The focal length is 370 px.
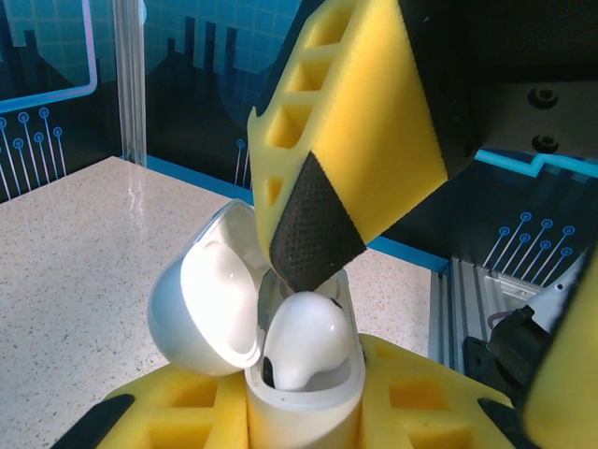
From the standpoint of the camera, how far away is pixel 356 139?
0.242ft

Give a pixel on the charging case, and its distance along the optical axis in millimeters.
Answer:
[304, 412], 55 millimeters

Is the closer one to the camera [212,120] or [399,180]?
[399,180]

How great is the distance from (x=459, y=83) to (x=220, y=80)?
686 millimetres

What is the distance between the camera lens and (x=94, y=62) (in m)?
0.67

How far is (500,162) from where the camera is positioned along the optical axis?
0.61m

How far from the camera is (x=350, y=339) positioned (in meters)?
0.07

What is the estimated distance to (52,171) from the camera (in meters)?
0.67

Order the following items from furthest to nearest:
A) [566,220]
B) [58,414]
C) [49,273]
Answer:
[566,220], [49,273], [58,414]

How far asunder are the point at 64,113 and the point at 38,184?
0.14 meters

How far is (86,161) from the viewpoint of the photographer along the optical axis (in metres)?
0.73

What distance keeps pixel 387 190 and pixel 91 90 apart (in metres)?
0.77

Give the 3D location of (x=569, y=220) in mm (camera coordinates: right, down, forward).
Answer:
(463, -6, 616)

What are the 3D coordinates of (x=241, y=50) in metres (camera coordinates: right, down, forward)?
(-0.106, -0.320, 0.667)

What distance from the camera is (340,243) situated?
0.08 m

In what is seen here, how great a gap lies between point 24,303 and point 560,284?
59.6 centimetres

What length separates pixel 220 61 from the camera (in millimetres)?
689

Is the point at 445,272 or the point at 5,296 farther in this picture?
the point at 445,272
